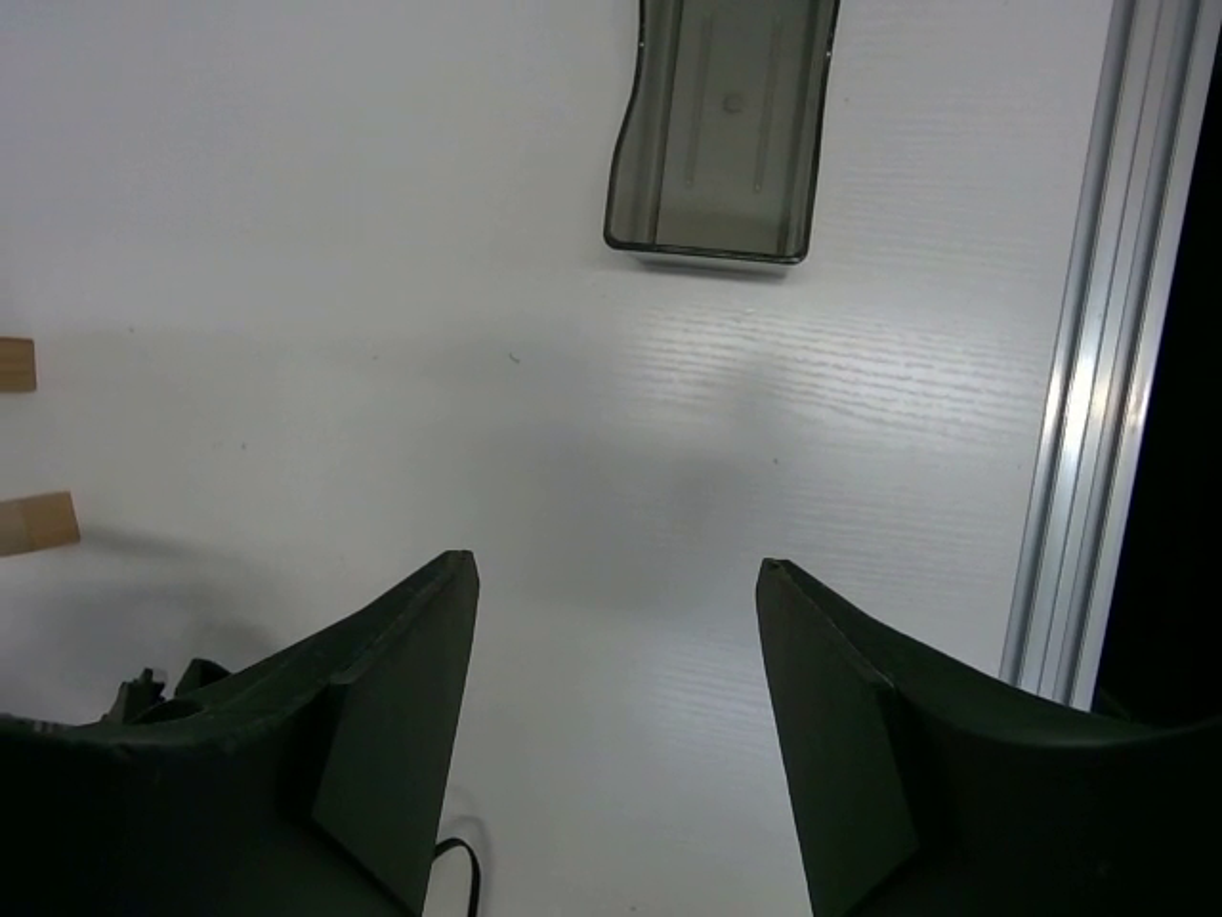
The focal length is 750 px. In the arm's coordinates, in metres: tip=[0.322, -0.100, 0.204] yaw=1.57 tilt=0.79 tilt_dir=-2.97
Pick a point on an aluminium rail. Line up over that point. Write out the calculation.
Aluminium rail: at (1089, 344)
Where the gripper would land: (694, 477)
Offset right in the image ≈ 0.178 m
Offset up in the image ≈ 0.060 m
Image right, in the arm's axes = (cos(yaw), sin(yaw)) = (cos(1.57), sin(1.57)) = (0.001, 1.000)
Image up, in the arm's axes = (-sin(yaw), cos(yaw)) = (-1.000, 0.001)
Move = offset right × image right + offset up × image up = 0.178 × (0.001, 1.000) + 0.060 × (-1.000, 0.001) = (-0.060, 0.178) m
Goal = tip + move = (0.322, -0.100) + (-0.060, 0.178) = (0.262, 0.078) m
Length of the move = √((-0.060)² + 0.178²) = 0.188 m
Lined up before the move (within 0.02 m)? 0.188 ≥ 0.02, so no
